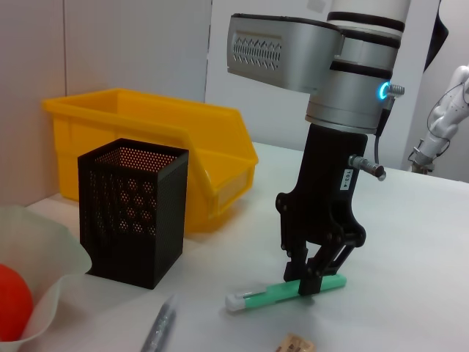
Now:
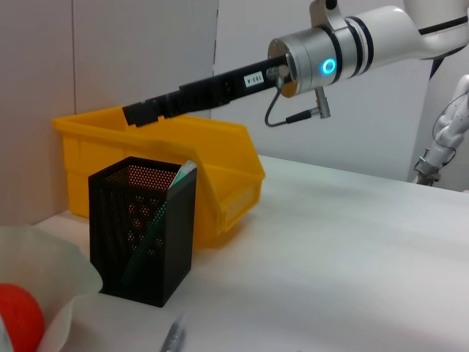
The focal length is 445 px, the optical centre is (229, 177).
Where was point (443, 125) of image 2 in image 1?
[438, 115]
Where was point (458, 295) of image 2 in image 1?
[448, 280]
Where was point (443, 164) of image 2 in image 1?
[437, 155]
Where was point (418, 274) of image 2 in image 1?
[408, 260]
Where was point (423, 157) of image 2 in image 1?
[418, 147]
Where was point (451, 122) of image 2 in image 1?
[446, 112]
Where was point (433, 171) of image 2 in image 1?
[427, 161]
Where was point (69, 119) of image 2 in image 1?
[60, 100]
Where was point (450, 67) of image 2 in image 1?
[446, 57]
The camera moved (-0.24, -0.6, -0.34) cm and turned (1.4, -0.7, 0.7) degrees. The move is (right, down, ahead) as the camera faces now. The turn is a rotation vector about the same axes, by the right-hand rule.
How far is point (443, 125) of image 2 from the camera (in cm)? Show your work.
In image 1: (438, 115)
Lens distortion: small
Without the rotation = (438, 115) rotated by (-1.4, 0.7, -0.7) degrees = (443, 123)
Shift in y = 123 - 125 = -2 px, too small to triangulate
Estimated depth ≈ 191.2 cm
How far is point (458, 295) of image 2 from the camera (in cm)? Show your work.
In image 1: (448, 280)
Lens distortion: small
Without the rotation = (448, 280) rotated by (-1.4, 0.7, -0.7) degrees = (457, 289)
Shift in y = 289 - 295 = -6 px, too small to triangulate
Estimated depth ≈ 45.5 cm
